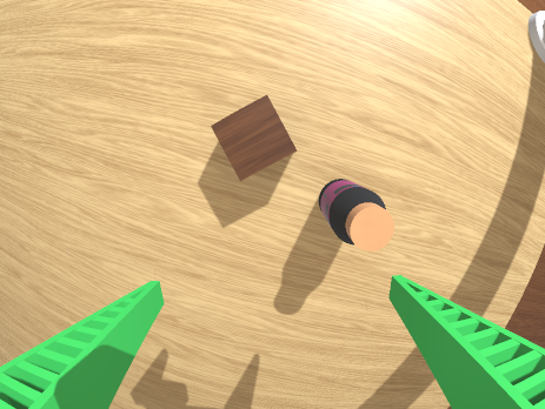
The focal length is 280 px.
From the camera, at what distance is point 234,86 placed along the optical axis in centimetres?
25.1

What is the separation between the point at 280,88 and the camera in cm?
25.0

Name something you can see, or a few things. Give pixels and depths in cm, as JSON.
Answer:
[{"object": "bottle", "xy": [356, 214], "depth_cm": 16.6}, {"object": "block", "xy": [253, 138], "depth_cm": 21.1}]

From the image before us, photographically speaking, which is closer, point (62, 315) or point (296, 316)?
point (296, 316)

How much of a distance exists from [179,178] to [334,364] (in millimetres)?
293

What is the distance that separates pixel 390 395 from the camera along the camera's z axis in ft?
1.05

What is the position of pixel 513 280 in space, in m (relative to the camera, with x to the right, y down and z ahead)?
(0.345, 0.109, 0.280)

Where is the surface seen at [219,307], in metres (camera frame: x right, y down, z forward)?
(-0.061, 0.116, 0.296)

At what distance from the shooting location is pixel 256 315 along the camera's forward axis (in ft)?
0.97

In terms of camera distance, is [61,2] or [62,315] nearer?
[61,2]

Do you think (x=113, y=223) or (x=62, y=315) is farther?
(x=62, y=315)

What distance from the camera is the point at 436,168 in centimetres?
25.8

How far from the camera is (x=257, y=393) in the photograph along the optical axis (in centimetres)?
32.3

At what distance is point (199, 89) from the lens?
25.2 centimetres

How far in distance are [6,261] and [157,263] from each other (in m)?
0.32

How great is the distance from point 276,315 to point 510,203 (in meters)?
0.33

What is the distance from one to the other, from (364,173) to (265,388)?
30.6cm

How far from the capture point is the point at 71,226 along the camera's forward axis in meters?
0.29
